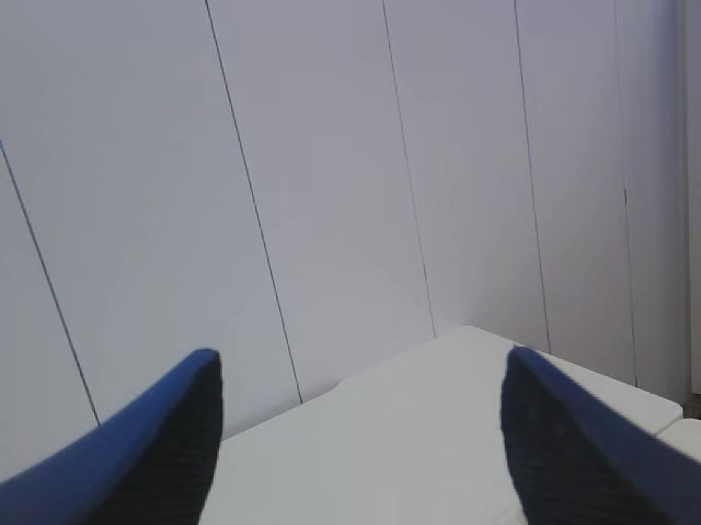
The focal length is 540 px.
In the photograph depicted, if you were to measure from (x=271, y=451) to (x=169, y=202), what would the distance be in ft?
1.79

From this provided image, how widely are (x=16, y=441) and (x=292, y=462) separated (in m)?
0.52

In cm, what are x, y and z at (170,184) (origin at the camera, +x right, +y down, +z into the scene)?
(-35.5, -11.9, 106.0)

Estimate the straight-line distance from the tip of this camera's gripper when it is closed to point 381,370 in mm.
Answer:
1268

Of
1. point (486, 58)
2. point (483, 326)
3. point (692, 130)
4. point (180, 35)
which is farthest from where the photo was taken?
point (692, 130)

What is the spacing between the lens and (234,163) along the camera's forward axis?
1.11m

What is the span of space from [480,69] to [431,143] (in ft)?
0.77

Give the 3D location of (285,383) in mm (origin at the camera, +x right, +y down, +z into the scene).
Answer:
(-154, 325, 1264)

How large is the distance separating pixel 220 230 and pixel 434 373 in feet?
1.97

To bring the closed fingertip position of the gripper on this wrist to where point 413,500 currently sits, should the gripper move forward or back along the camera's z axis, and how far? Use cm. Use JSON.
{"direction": "forward", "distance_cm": 78.2}

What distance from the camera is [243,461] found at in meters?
1.10

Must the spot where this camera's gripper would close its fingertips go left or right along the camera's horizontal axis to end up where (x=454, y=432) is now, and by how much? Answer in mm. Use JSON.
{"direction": "right", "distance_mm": 199}

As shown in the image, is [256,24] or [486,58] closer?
[256,24]

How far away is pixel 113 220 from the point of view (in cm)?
102.4

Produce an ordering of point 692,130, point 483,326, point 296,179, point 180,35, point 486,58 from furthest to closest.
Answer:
point 692,130 → point 483,326 → point 486,58 → point 296,179 → point 180,35

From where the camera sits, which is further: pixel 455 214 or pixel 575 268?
pixel 575 268

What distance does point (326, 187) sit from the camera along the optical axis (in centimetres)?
122.5

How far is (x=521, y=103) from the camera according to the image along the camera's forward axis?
1466mm

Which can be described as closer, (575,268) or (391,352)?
(391,352)

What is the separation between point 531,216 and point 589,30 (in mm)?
546

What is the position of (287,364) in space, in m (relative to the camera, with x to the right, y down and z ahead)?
(-0.149, 0.281, 1.259)

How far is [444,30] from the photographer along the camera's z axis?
1.30 m

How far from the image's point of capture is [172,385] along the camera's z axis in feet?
0.32

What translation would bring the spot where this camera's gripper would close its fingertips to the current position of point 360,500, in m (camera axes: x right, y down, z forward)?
(0.014, 0.405, 0.804)

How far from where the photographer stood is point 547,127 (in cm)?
152.7

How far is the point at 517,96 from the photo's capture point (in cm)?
145.2

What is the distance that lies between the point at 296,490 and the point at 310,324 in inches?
15.24
